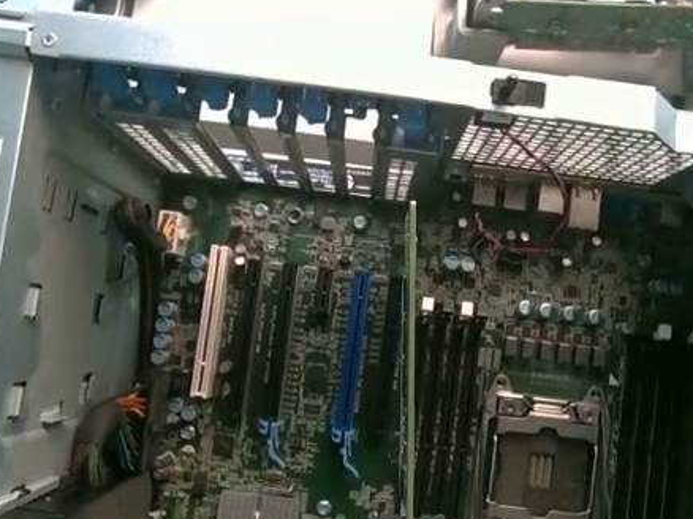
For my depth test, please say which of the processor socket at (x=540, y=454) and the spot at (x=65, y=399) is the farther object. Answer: processor socket at (x=540, y=454)
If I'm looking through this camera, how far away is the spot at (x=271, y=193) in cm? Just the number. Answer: 37.5
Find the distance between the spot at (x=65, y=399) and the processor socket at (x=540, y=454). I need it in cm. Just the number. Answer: 25.2
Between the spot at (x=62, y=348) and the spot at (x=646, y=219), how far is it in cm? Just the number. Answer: 32.4
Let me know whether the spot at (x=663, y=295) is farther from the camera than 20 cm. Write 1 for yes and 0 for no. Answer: 1
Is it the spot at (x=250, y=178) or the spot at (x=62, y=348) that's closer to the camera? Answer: spot at (x=62, y=348)
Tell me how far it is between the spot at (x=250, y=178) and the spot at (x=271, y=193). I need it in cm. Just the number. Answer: 2.3
